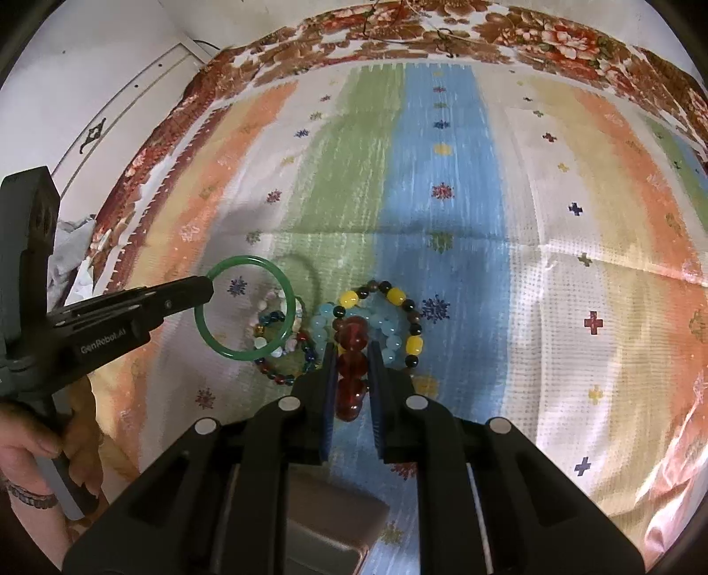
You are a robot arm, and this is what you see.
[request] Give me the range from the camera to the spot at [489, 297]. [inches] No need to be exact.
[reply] about 8 in
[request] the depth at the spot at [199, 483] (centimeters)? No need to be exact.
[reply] about 4 cm
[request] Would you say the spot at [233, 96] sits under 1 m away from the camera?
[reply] yes
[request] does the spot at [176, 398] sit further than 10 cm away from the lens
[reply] yes
